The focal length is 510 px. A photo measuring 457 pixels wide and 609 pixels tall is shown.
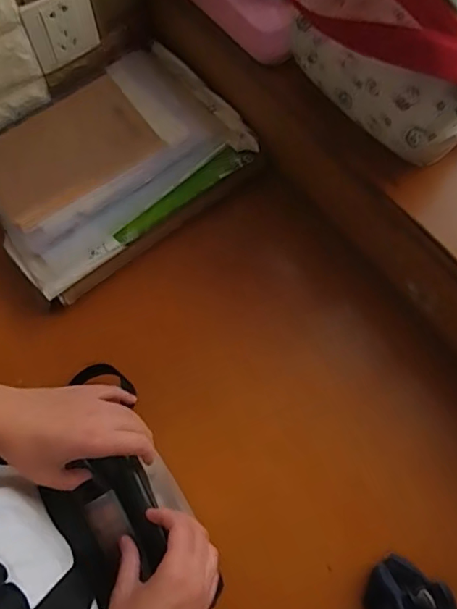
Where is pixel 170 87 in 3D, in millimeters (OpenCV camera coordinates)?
(-78, -283, 696)

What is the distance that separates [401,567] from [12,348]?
519 mm

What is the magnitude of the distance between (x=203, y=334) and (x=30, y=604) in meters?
0.39

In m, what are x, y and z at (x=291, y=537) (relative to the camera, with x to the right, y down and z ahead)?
(0.075, 0.279, 0.587)

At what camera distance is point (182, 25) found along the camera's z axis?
695 millimetres

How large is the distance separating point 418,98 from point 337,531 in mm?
468

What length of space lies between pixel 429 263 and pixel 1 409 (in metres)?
0.45

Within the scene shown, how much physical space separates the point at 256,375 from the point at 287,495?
0.512 feet

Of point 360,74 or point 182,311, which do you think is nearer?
point 360,74

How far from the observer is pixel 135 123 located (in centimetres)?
66.5

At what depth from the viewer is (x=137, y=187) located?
639mm

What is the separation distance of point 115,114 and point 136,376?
0.34 meters

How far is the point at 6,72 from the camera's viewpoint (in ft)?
2.08

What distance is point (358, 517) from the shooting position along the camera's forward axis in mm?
595

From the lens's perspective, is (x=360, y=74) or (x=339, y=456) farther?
(x=339, y=456)

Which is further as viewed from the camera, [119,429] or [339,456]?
[339,456]

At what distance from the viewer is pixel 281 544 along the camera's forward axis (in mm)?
583

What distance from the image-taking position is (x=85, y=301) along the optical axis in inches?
25.72

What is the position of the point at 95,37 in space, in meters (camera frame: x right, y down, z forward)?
(-0.172, -0.342, 0.683)

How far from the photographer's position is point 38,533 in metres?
0.40

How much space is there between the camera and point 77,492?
1.539ft

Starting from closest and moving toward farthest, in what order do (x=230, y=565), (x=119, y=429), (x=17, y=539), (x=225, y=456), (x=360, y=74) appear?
1. (x=17, y=539)
2. (x=119, y=429)
3. (x=360, y=74)
4. (x=230, y=565)
5. (x=225, y=456)

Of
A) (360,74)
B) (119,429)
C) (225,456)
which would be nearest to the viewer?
(119,429)
